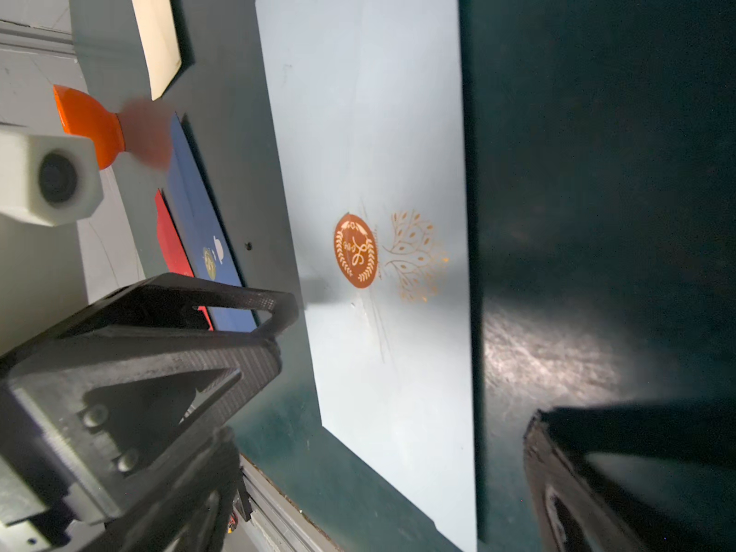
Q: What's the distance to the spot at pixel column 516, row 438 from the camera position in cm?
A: approximately 9.9 cm
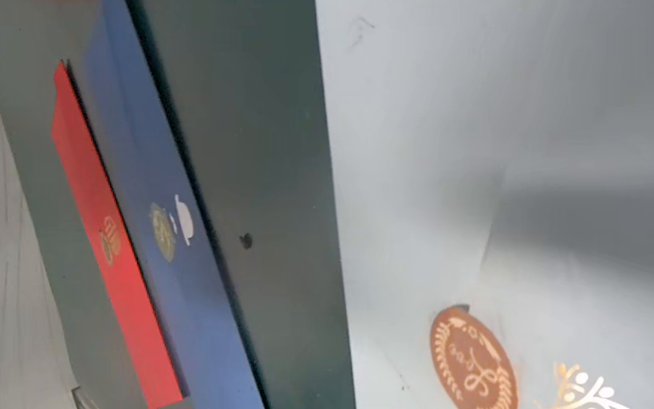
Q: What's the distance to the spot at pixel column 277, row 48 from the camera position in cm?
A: approximately 17.3 cm
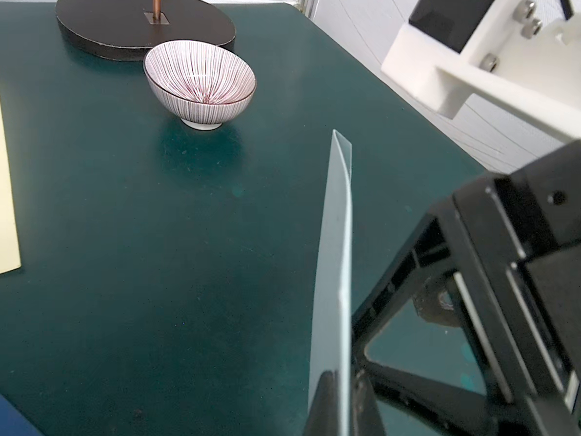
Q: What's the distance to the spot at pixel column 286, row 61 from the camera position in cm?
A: approximately 54.1 cm
